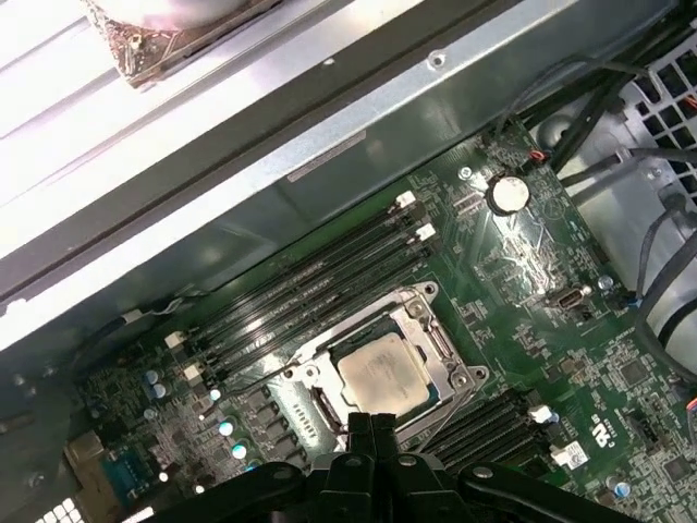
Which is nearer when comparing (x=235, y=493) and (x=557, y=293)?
(x=235, y=493)

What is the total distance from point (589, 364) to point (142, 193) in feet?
0.80

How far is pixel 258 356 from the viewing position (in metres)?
0.25

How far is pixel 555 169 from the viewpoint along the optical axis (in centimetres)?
25.6

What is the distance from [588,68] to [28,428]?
1.116ft

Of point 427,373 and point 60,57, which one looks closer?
point 427,373

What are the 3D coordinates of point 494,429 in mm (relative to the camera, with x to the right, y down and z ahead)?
(83, 91, 239)

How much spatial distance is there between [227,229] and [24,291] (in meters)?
0.07

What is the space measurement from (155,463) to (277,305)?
0.12m

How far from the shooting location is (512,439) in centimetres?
23.8

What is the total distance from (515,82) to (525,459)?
7.59 inches

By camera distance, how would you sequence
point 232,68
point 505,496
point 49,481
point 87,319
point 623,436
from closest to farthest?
point 505,496 → point 87,319 → point 49,481 → point 623,436 → point 232,68

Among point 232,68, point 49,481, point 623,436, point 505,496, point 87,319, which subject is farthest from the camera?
point 232,68

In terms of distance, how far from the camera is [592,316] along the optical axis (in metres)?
0.24

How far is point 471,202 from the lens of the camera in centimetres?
24.7

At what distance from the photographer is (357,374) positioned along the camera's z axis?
0.779 feet

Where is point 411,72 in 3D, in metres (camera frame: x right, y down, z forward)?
(0.015, -0.045, 0.100)

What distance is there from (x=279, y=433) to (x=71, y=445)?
108 millimetres

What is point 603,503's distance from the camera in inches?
9.41

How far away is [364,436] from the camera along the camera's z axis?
0.440 feet

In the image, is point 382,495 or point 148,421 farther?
point 148,421

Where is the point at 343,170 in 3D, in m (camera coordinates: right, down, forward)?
(-0.001, -0.038, 0.172)

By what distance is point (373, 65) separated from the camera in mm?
99
